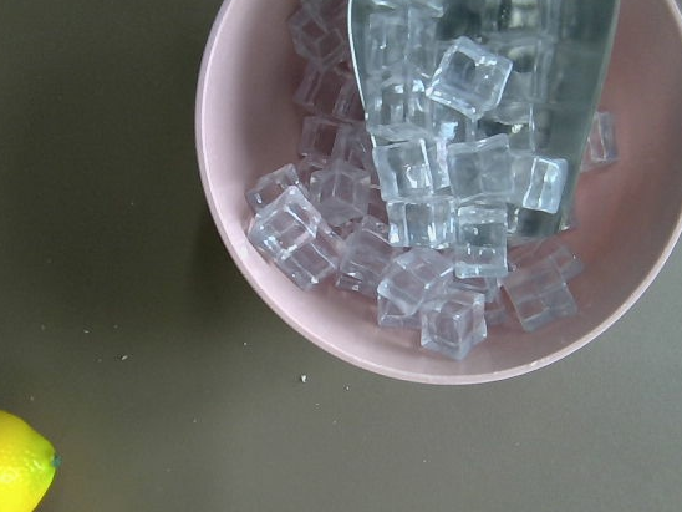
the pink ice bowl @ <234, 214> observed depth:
23.4 cm
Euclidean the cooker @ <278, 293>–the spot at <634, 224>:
no cooker in view
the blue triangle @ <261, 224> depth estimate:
not in the image
